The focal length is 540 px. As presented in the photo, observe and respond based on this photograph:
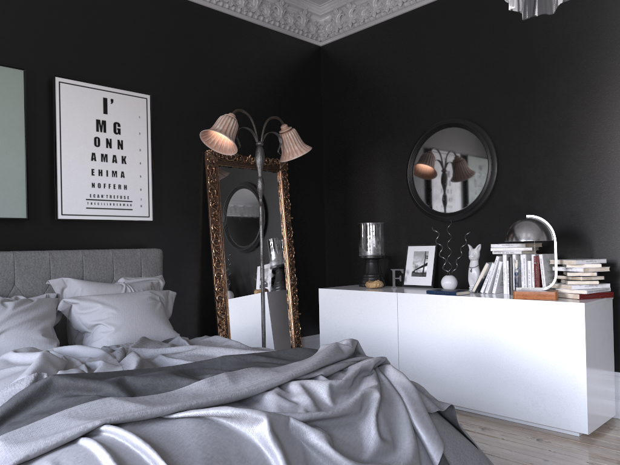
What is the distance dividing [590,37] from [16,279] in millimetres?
4466

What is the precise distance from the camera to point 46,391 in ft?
6.56

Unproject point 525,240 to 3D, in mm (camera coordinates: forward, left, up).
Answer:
(3654, -1469, 22)

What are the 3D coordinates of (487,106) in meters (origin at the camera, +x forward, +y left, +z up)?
(4.59, -1.52, 1.17)

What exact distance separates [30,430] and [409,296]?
3.14 meters

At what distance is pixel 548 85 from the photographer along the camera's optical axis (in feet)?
13.8

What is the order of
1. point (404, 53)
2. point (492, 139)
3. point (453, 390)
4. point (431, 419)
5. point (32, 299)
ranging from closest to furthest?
point (431, 419) → point (32, 299) → point (453, 390) → point (492, 139) → point (404, 53)

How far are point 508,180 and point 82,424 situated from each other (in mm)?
3767

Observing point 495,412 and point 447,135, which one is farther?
point 447,135

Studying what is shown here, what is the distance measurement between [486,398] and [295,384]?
216 cm

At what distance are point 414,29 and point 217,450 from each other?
4476 mm

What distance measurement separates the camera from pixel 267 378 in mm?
2347

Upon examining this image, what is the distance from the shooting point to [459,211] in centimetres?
475

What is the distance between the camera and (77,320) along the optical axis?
11.6 ft

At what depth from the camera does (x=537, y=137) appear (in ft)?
14.0

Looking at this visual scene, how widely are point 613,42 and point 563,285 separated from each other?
1.81 meters

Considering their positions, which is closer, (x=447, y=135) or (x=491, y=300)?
(x=491, y=300)

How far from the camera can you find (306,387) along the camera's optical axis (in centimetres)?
231

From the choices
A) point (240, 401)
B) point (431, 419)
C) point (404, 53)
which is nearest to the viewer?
point (240, 401)

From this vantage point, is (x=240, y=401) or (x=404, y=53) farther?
(x=404, y=53)

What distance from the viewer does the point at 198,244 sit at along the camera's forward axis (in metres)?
4.84

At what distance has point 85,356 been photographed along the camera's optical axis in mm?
2866

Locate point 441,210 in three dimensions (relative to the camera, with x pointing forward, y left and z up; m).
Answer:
(4.89, -1.19, 0.30)
